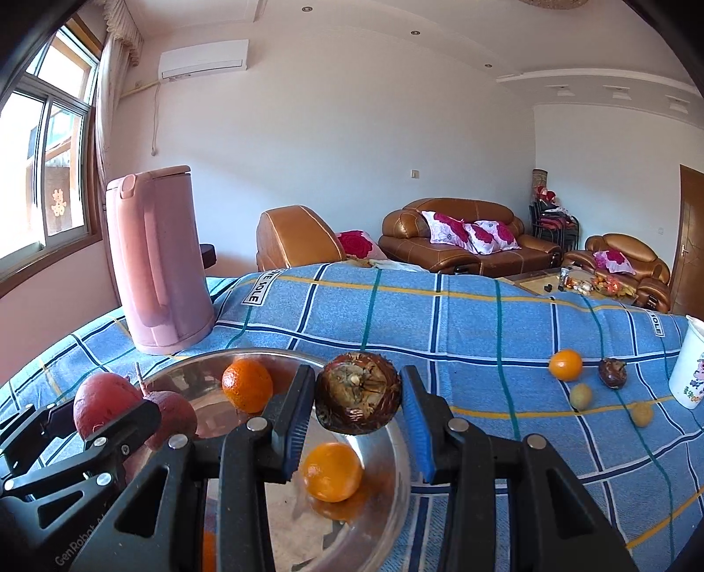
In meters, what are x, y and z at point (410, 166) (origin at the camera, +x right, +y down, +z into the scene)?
(0.573, -1.418, 2.516)

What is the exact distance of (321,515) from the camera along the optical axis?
12.8 centimetres

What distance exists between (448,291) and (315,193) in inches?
87.81

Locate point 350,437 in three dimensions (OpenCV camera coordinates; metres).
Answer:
(-0.003, 0.099, 0.183)

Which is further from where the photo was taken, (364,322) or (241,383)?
(364,322)

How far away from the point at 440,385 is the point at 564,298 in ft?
0.709

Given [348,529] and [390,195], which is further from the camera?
[390,195]

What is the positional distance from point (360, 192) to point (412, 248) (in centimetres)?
78.0

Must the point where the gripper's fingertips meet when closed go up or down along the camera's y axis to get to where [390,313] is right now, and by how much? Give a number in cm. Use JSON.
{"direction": "up", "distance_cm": 2.4}

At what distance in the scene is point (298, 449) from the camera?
0.077m

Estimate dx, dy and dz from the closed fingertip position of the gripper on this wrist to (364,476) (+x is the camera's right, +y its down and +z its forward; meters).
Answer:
(0.005, 0.077, 0.022)

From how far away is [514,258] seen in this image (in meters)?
2.244

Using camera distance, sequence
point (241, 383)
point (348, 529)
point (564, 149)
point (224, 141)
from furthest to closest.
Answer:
point (564, 149), point (224, 141), point (241, 383), point (348, 529)

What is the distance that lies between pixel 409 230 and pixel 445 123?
59.48 inches

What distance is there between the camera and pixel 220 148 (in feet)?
5.844

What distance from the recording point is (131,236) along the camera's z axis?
0.175m

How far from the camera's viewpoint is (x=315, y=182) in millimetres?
2229

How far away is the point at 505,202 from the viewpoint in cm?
319.3

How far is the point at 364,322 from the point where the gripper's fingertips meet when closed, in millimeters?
184

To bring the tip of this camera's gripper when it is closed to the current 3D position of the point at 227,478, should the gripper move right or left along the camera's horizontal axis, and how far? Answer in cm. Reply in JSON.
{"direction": "left", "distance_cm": 3.3}

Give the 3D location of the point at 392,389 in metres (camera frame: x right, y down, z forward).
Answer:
(0.016, 0.036, 0.108)

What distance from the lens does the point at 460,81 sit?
7.590 feet

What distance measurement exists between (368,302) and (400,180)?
2581mm

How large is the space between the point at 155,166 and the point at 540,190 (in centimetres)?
462.6

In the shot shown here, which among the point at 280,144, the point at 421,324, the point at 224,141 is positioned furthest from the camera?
the point at 280,144

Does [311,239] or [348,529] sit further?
[311,239]

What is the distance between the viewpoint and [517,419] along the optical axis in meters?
0.190
